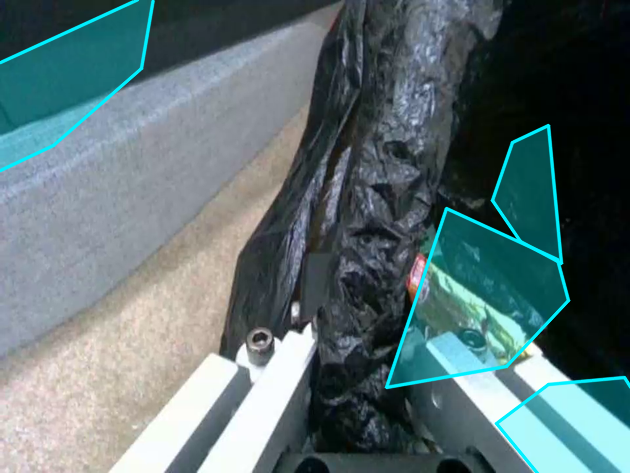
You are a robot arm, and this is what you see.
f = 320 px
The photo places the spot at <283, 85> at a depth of 529 millimetres.
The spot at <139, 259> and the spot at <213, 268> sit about 98 millimetres from each other.
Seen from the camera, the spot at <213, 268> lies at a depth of 469 millimetres.
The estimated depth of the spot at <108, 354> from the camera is 389 millimetres.
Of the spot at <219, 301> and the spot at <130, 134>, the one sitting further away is the spot at <219, 301>.
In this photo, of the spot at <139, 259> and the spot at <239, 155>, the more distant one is the spot at <239, 155>.
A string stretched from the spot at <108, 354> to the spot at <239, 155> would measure 281 millimetres.
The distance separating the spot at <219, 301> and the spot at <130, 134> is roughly 198 millimetres.
